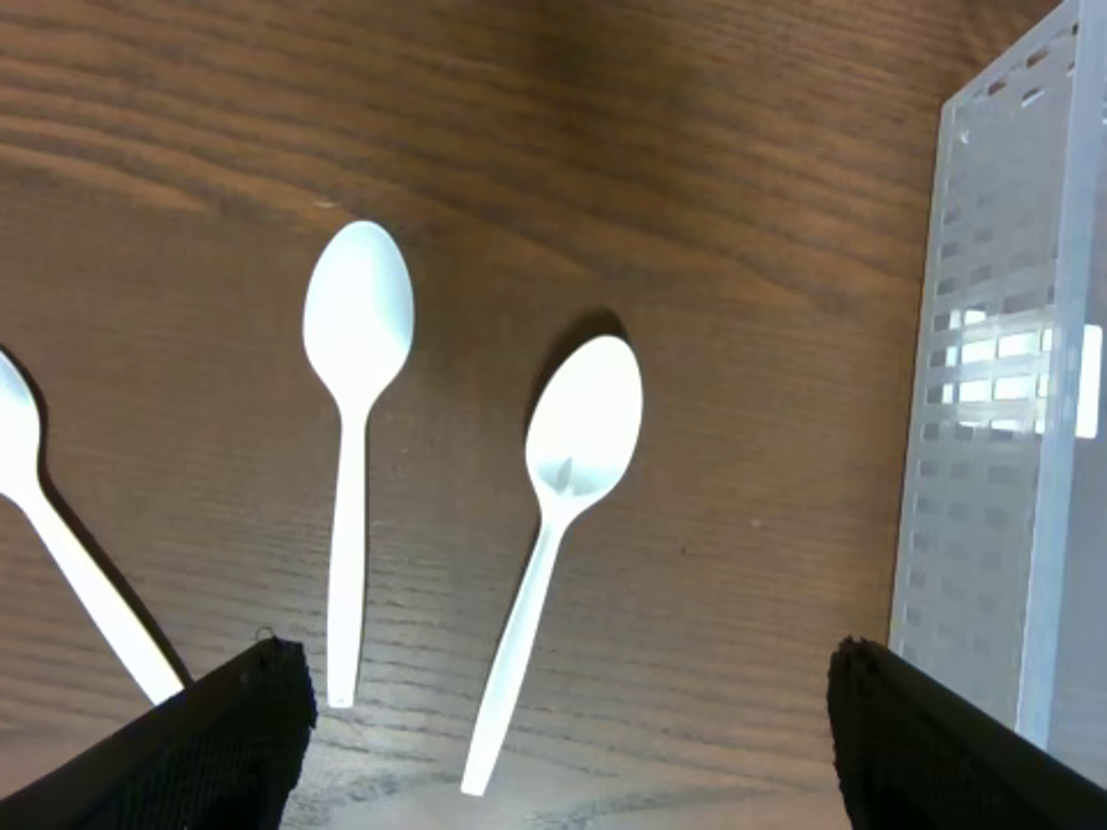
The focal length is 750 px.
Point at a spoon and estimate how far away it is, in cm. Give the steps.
Pixel: (589, 411)
Edge pixels: (475, 722), (618, 340)
Size in pixels = √((618 - 475)² + (722 - 340)²) = 408 px
Real size ≈ 14.5 cm
Depth = focal length · real size / size in pixels = 750 · 14.5 / 408 = 26.7 cm
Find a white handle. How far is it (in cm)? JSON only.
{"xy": [107, 607], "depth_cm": 25.0}
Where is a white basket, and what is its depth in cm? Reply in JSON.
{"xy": [1096, 612], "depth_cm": 30.0}
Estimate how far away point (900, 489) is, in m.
0.292
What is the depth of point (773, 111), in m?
0.287
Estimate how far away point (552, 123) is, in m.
0.276
